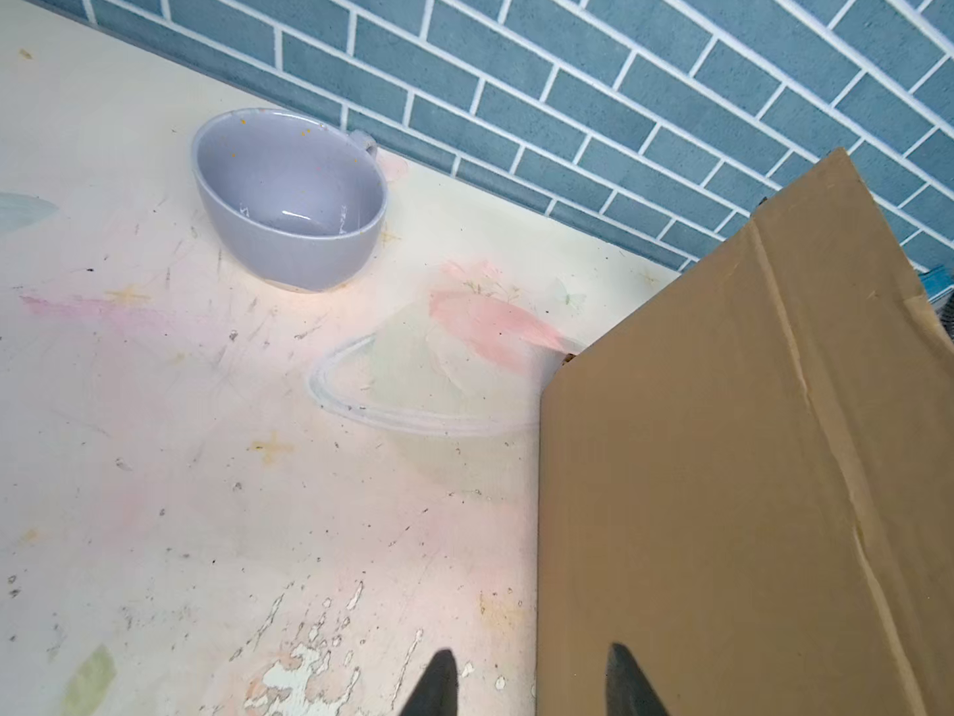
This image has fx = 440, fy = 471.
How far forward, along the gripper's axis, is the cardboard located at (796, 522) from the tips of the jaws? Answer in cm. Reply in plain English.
Ignoring sideways offset, the cardboard located at (796, 522) is ahead of the fingertips along the approach axis by 6.2 centimeters.
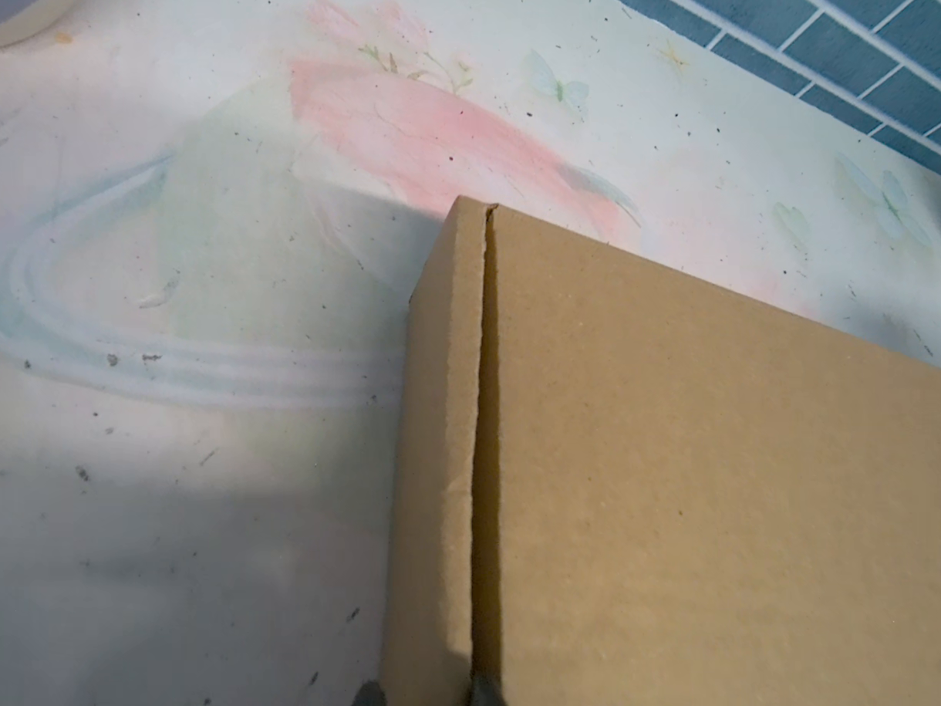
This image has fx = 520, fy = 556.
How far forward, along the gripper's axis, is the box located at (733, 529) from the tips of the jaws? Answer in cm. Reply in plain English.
Ignoring sideways offset, the box located at (733, 529) is ahead of the fingertips along the approach axis by 4.4 centimeters.
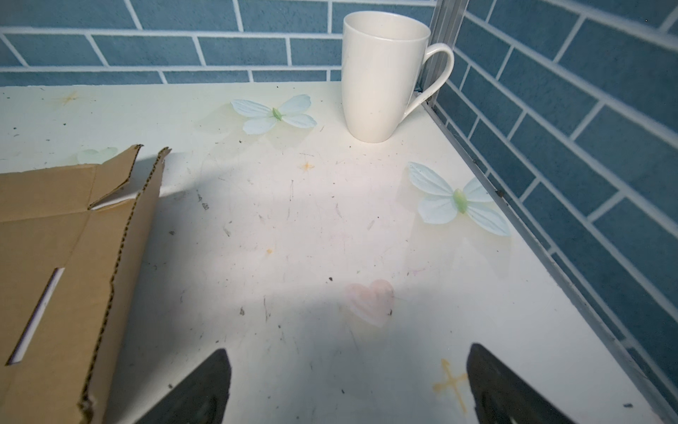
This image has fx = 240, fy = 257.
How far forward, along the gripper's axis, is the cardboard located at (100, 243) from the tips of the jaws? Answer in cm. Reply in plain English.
Ignoring sideways offset, the cardboard located at (100, 243) is ahead of the fingertips along the approach axis by 9.2 centimeters.
